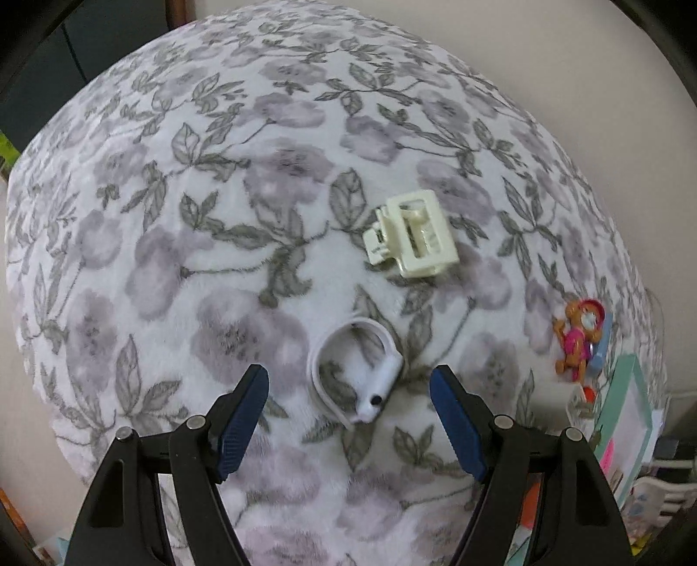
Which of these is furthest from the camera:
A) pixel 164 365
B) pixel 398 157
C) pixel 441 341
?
pixel 398 157

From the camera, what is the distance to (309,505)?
12.9 cm

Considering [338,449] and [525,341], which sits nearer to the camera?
[338,449]

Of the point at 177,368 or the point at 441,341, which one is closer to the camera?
the point at 177,368

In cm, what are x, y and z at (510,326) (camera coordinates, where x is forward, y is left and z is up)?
(17.8, -12.6, -2.1)

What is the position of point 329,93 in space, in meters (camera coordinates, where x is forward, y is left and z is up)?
(0.200, 0.017, 0.196)

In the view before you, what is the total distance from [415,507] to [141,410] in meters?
0.19

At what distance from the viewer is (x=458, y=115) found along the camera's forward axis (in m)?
0.23

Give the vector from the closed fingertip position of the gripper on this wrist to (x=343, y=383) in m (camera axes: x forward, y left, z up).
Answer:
(0.020, 0.002, -0.015)

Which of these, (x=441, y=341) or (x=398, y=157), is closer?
(x=441, y=341)

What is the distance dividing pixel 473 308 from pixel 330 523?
0.585 feet

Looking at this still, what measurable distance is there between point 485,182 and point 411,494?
0.26 meters

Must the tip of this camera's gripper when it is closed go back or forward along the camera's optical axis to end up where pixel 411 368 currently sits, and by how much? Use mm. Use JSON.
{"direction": "forward", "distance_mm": 29}

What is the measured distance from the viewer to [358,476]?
13.9cm

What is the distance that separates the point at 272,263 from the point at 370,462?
0.449 feet

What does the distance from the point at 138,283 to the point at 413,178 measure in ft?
0.71

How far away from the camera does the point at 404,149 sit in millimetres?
197

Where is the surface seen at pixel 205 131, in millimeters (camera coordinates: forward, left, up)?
(170, 120, 142)

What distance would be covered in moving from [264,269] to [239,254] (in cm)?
2.0

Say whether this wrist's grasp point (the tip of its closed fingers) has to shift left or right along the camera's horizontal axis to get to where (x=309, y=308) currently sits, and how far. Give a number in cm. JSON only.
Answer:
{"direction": "left", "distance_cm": 2.2}

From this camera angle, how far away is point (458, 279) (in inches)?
7.01

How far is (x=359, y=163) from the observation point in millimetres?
185

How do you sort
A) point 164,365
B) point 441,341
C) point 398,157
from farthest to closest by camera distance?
point 398,157 > point 441,341 > point 164,365

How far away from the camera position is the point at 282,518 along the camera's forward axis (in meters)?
0.12

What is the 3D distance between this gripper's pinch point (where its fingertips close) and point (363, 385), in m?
0.03

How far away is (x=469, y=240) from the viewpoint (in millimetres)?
187

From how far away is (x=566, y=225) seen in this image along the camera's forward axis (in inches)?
8.63
